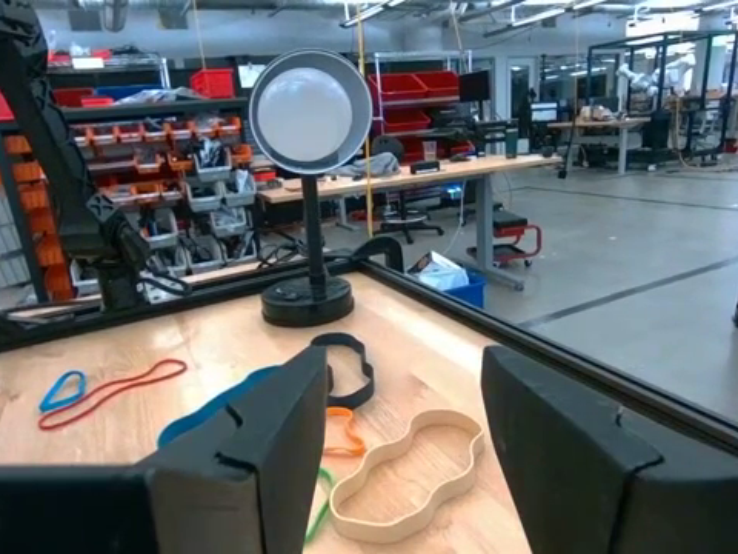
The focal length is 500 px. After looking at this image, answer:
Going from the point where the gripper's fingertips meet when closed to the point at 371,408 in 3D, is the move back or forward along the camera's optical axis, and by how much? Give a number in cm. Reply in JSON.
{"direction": "forward", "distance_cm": 33.2}

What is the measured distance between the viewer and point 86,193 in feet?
2.05

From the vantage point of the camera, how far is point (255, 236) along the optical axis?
2.40 m

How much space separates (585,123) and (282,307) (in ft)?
17.39

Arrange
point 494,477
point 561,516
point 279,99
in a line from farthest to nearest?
point 279,99 → point 494,477 → point 561,516

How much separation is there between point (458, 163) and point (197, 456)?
2.89 metres

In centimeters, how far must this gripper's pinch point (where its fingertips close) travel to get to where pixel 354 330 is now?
50.0

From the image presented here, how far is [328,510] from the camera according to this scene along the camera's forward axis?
0.33 metres

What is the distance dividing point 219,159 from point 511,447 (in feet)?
7.29

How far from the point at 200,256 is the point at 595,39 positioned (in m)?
4.92

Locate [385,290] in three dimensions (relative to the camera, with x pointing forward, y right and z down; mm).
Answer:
(732, 23, 19)

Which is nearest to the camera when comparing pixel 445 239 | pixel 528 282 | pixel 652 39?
pixel 528 282

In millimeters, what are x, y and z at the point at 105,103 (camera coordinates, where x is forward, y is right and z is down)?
(1984, -1068, -699)

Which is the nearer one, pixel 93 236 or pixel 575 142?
pixel 93 236

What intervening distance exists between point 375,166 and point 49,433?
233.9cm

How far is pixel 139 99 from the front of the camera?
2020mm

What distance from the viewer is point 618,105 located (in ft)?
17.25

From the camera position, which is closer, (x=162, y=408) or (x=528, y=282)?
(x=162, y=408)

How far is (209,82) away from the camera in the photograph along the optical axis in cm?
206.7

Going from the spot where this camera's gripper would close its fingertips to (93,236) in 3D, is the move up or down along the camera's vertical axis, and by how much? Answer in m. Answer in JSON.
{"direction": "up", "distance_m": 0.071}

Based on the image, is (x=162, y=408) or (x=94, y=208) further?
(x=94, y=208)

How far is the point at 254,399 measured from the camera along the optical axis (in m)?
0.08

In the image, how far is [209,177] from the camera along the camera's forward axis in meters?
2.15

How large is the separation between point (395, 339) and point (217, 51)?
496.2cm

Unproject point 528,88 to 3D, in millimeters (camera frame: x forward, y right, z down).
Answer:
(5279, 1659, -1970)

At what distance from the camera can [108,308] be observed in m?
0.69

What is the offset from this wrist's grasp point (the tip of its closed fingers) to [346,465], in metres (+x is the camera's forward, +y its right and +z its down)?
(0.264, -0.024, 0.122)
